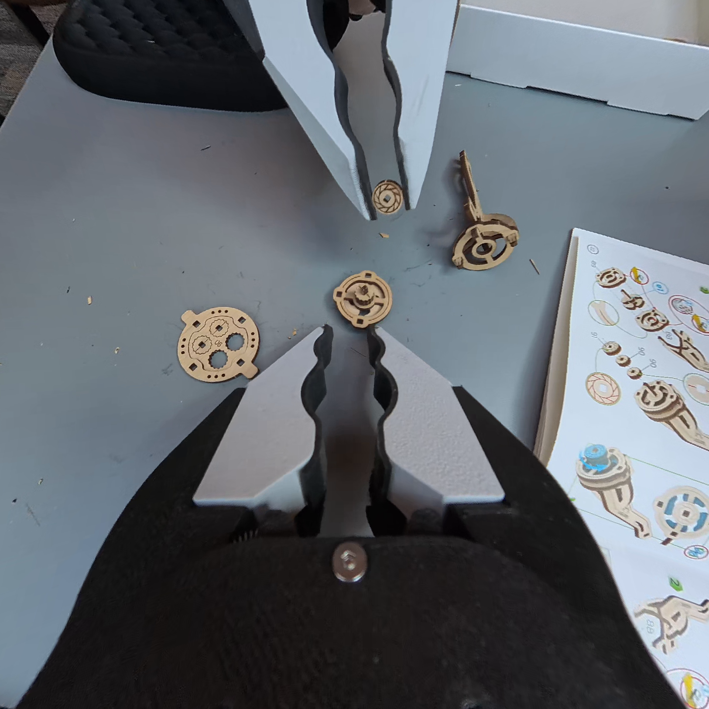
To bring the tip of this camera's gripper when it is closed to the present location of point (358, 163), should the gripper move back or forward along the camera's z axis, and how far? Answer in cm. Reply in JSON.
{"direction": "back", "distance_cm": 4.0}

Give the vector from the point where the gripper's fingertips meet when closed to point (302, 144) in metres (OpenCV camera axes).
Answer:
(-0.032, -0.122, 0.038)

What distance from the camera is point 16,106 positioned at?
0.200 metres

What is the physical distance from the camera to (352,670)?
40 millimetres

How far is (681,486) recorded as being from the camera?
121mm

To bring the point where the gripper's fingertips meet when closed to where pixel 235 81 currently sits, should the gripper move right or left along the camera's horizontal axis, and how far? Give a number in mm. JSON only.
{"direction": "left", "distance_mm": 73}

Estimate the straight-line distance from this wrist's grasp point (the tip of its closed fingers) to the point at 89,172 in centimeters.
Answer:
19.5

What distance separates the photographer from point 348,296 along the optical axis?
15.5 centimetres

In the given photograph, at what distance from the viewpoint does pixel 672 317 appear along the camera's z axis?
0.150m

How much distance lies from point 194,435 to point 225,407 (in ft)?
0.039

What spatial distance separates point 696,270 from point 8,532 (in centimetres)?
36.5

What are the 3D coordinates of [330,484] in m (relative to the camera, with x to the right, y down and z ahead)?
(-0.011, 0.060, 0.137)

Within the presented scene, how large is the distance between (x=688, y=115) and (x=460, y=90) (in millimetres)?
145

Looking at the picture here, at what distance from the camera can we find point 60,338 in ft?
0.514

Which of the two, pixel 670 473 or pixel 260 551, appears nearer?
pixel 260 551

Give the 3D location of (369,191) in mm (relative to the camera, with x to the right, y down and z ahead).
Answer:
(6, -67, 122)

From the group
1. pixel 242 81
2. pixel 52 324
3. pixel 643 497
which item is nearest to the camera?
pixel 643 497

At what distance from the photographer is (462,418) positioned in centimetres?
8.3

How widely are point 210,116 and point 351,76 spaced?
10.1cm

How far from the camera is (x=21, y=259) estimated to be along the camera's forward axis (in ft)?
0.556

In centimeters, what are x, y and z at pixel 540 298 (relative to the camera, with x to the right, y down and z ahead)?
(10.1, -3.1, 16.2)

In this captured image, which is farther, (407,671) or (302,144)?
(302,144)

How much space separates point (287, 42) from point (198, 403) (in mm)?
148

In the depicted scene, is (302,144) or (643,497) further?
(302,144)

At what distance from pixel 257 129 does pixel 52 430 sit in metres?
0.208

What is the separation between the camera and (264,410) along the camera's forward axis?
86 mm

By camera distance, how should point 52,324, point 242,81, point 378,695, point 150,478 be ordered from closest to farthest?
point 378,695 → point 150,478 → point 52,324 → point 242,81
